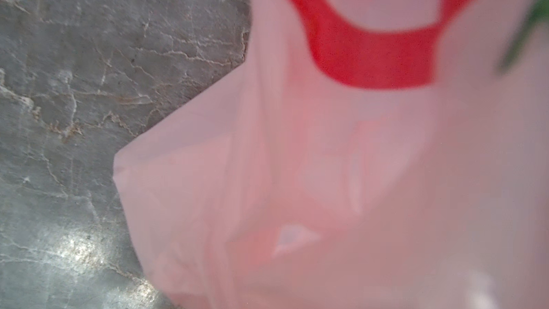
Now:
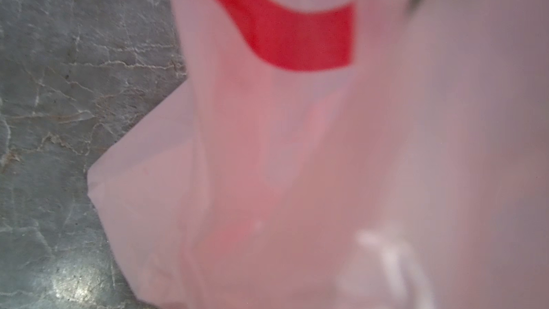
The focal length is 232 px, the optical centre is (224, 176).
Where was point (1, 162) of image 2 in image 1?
[65, 133]
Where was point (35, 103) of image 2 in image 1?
[101, 82]
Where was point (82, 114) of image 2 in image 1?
[141, 98]
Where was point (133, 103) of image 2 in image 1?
[188, 94]
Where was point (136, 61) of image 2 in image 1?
[197, 54]
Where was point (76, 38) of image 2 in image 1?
[145, 24]
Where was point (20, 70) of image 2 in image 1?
[91, 49]
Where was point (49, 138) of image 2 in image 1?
[110, 117]
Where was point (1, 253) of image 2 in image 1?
[56, 216]
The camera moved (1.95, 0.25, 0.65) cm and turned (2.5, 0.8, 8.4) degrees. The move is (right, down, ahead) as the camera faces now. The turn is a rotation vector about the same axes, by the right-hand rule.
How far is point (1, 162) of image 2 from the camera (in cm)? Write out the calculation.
Same point in image 1: (65, 133)
Lens distortion: small
With the camera's turn undone = (65, 133) rotated by (-2.5, -0.8, -8.4) degrees = (57, 167)
Disparity in x = 57 − 1 = 56 px
Pixels from centre = 57 − 224 = -167 px
Depth = (focal length × move right − pixels from centre × move ahead) / disparity = (232 × 1.95 − (-167) × 0.65) / 56 = (452.4 − (-108.55)) / 56 = 560.95 / 56 = 10.0 cm
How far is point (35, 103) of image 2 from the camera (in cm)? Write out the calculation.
Same point in image 1: (101, 82)
Lens distortion: small, but non-square pixels can throw off triangulation
Depth ≈ 10.1 cm
